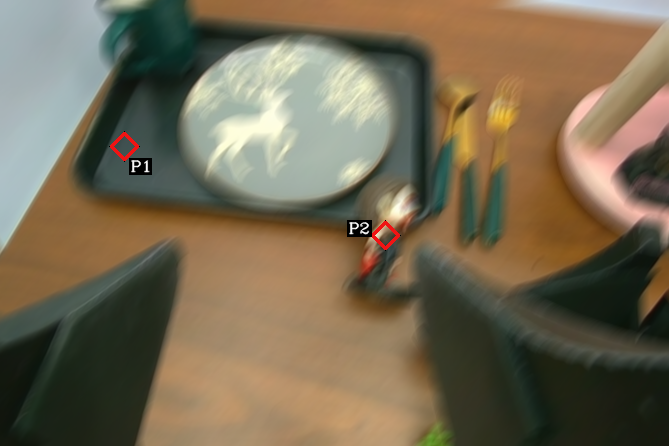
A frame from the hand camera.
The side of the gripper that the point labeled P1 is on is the left.
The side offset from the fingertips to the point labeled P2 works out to 2.4 inches right.
